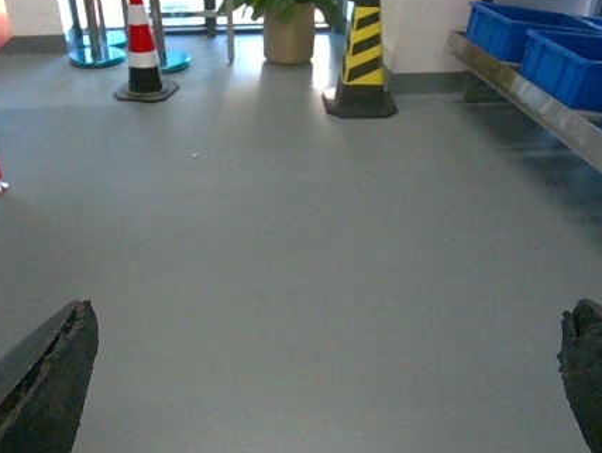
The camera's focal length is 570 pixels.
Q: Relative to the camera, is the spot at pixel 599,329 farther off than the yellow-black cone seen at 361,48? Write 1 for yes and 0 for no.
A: 0
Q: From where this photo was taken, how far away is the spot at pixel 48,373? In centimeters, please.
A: Around 8.0 cm.
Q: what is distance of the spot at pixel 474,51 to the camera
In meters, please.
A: Around 2.481 m.
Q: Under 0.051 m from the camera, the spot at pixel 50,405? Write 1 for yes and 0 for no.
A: 0
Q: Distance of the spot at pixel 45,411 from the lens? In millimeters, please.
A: Around 80 mm.
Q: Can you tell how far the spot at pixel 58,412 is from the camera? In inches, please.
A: Around 3.3 in.
